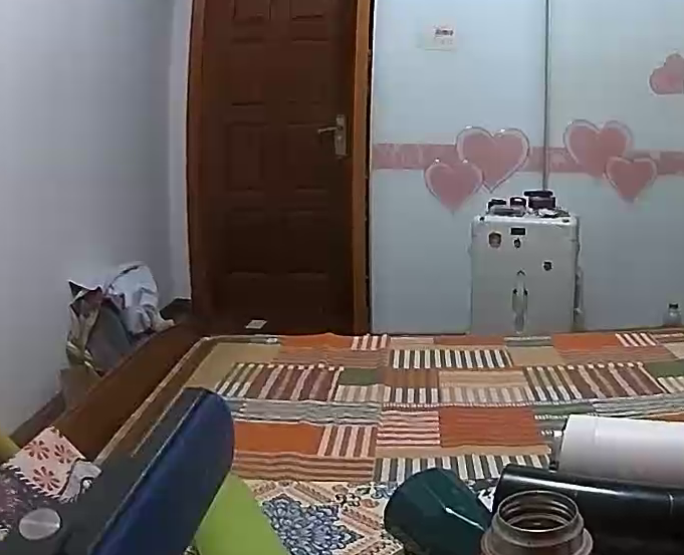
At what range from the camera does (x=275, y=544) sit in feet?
1.30

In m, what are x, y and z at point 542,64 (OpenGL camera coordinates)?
(0.751, 0.818, -2.177)

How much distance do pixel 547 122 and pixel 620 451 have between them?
6.552ft

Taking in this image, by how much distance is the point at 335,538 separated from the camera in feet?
1.61

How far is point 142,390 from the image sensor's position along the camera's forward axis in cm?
119.0

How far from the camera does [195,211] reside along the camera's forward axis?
3000mm

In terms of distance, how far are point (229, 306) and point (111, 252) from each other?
2.774 feet

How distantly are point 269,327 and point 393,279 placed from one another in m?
0.82

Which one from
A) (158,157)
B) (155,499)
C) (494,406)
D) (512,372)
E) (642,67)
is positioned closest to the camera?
(155,499)

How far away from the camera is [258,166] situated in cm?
293.8

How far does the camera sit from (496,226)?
1.98m

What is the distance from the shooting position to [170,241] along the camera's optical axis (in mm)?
3017

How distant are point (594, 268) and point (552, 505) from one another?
7.217 ft

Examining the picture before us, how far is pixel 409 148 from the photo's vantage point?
7.569 ft

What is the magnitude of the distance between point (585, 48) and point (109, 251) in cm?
203.1

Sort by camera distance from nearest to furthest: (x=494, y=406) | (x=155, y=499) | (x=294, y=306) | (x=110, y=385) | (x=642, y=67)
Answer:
(x=155, y=499), (x=110, y=385), (x=494, y=406), (x=642, y=67), (x=294, y=306)

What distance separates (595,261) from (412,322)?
769mm

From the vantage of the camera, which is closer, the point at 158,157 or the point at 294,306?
the point at 158,157

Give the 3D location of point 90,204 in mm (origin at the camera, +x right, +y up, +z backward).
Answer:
(-952, 246, -2171)

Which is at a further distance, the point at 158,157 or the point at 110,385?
the point at 158,157

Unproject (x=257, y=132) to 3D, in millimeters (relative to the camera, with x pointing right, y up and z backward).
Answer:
(-421, 679, -2908)

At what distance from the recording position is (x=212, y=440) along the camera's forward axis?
11.0cm

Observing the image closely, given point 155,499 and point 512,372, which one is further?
point 512,372
